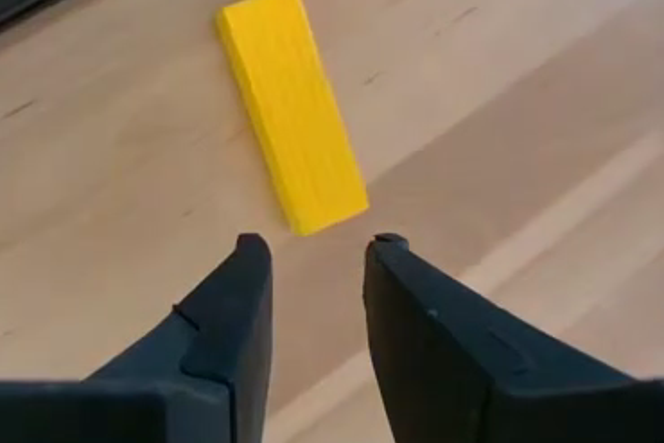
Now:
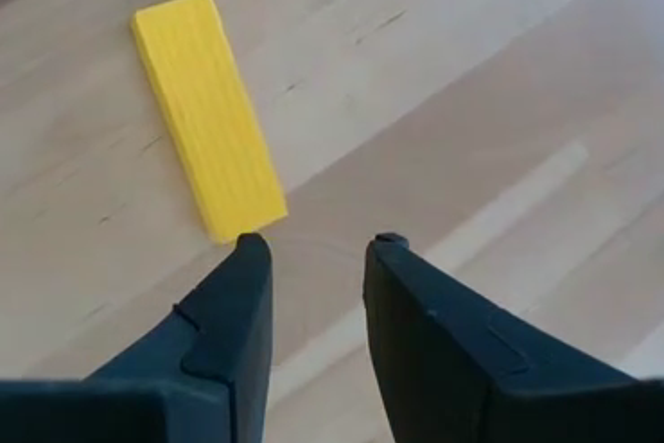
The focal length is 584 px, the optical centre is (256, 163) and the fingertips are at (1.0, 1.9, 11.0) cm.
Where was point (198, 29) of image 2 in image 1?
[284, 23]
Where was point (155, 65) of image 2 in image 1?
[242, 60]
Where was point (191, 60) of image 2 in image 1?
[278, 54]
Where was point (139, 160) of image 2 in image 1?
[222, 154]
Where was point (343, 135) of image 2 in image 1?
[422, 127]
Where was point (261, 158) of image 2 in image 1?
[342, 152]
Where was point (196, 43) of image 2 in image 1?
[282, 38]
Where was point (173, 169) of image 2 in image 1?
[256, 162]
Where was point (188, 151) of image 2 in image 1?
[271, 144]
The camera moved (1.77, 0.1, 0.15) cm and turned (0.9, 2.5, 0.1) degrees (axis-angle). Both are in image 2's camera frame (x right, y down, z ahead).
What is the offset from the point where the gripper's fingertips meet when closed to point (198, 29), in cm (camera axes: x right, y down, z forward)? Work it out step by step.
In image 1: (284, 23)
Lens distortion: small
With the camera's turn undone = (284, 23) rotated by (-0.9, -2.5, -0.1) degrees = (258, 33)
Parallax in x = 258 - 198 = 60 px
Pixels from centre = 258 - 256 = 2 px
Depth = (focal length * move right - pixels from centre * move ahead) / parallax = (584 * 1.77 - 2 * 0.15) / 60 = (1033.68 - 0.3) / 60 = 1033.38 / 60 = 17.2 cm
Right of the camera = (x - centre x) * depth / focal length = (198 - 256) * 17.2 / 584 = -1.7 cm
Down from the camera = (y - centre y) * depth / focal length = (29 - 163) * 17.2 / 584 = -3.9 cm
Offset = (right, down, depth) - fingertips = (-1.7, -3.9, 17.2) - (1.0, 1.9, 11.0) = (-2.7, -5.8, 6.2) cm
Between the fingers? no
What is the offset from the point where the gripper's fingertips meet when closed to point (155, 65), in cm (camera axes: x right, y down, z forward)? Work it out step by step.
In image 1: (242, 60)
Lens distortion: small
With the camera's turn undone = (242, 60) rotated by (-0.9, -2.5, -0.1) degrees = (216, 69)
Parallax in x = 216 - 155 = 61 px
Pixels from centre = 216 - 256 = -40 px
Depth = (focal length * move right - pixels from centre * move ahead) / parallax = (584 * 1.77 - (-40) * 0.15) / 61 = (1033.68 - (-6)) / 61 = 1039.68 / 61 = 17.0 cm
Right of the camera = (x - centre x) * depth / focal length = (155 - 256) * 17.0 / 584 = -2.9 cm
Down from the camera = (y - centre y) * depth / focal length = (65 - 163) * 17.0 / 584 = -2.9 cm
Offset = (right, down, depth) - fingertips = (-2.9, -2.9, 17.0) - (1.0, 1.9, 11.0) = (-3.9, -4.8, 6.0) cm
Between the fingers? no
